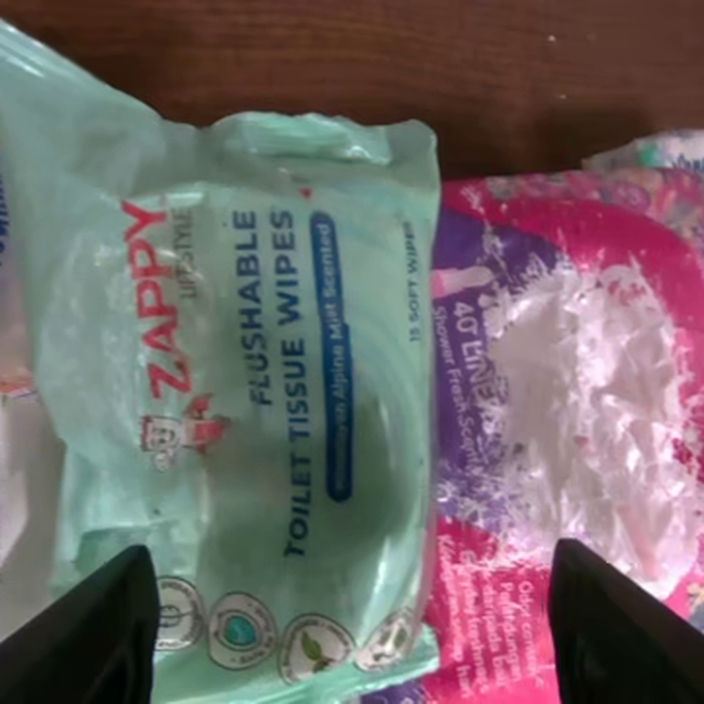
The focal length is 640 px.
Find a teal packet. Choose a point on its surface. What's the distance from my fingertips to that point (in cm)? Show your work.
Where the fingertips would meet: pixel (351, 578), depth ≈ 9.5 cm
Teal packet: pixel (223, 243), depth ≈ 9.7 cm
Forward = object depth - fingertip depth = 9.7 - 9.5 = 0.2 cm
Right of the fingertips ≈ -2.0 cm
Down from the fingertips ≈ -5.1 cm
Straight-line distance = √(forward² + right² + down²) = √(0.2² + (-2.0)² + (-5.1)²) = 5.5 cm
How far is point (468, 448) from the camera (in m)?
0.137
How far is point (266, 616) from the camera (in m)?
0.105
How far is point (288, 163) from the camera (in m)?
0.107
